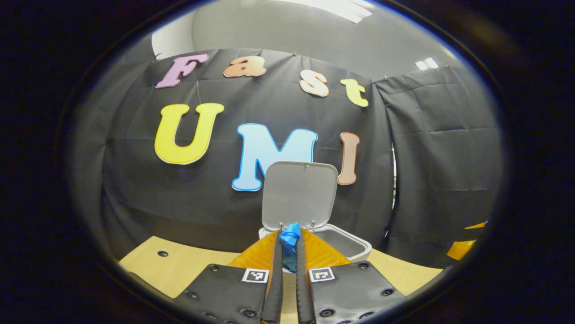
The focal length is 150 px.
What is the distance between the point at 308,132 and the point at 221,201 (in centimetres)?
55.9

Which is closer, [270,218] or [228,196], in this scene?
[270,218]

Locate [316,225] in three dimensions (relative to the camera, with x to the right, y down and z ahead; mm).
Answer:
(95, 205, 399)

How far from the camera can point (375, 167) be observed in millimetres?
837

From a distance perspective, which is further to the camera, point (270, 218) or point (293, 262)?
point (270, 218)

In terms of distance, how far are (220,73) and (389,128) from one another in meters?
1.29

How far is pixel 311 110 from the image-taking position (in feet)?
2.42

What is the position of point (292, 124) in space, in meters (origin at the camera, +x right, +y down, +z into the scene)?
(0.034, -0.237, 0.701)

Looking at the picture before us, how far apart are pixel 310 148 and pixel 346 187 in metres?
0.34

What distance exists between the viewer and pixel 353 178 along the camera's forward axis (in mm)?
791

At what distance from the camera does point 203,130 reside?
56.0 cm

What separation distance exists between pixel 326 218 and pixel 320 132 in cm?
52.0

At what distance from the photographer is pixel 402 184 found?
2.492ft

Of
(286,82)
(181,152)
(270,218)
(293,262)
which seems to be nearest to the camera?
(293,262)

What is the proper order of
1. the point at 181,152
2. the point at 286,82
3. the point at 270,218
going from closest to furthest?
the point at 270,218 < the point at 181,152 < the point at 286,82

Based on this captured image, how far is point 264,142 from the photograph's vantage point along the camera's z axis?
63.1 centimetres

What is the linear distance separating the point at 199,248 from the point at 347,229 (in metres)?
0.87

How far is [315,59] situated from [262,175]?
3.482 feet

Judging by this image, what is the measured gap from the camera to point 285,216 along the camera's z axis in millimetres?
376

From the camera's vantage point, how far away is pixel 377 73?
1003 millimetres

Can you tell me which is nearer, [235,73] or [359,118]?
[235,73]

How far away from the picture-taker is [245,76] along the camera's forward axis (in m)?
0.65

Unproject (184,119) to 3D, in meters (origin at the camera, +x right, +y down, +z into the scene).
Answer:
(-0.494, -0.255, 0.540)
